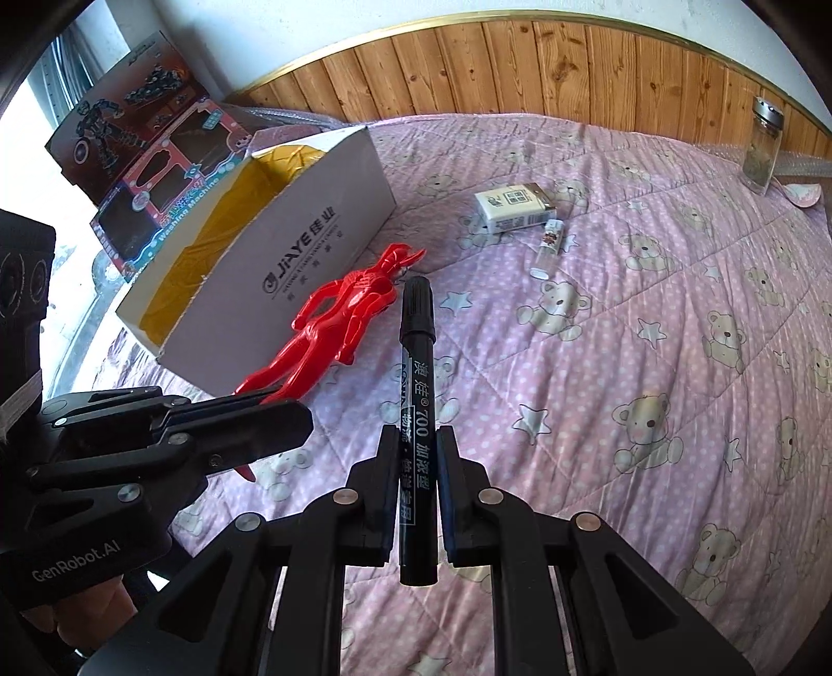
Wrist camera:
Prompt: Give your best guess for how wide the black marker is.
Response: 13 millimeters

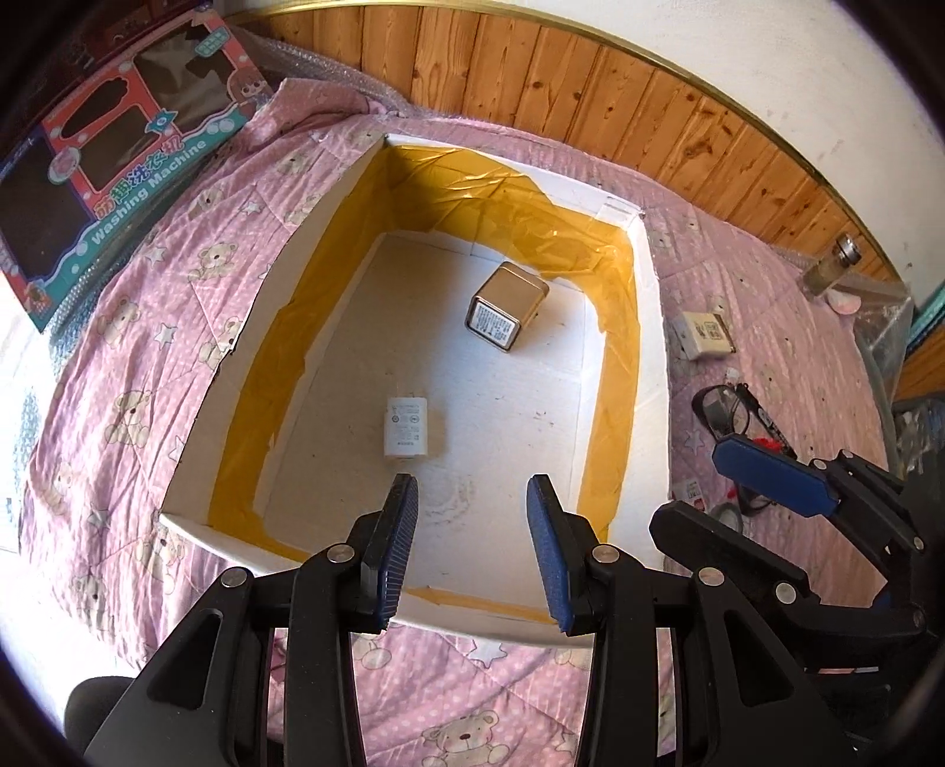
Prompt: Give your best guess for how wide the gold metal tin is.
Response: 47 millimeters

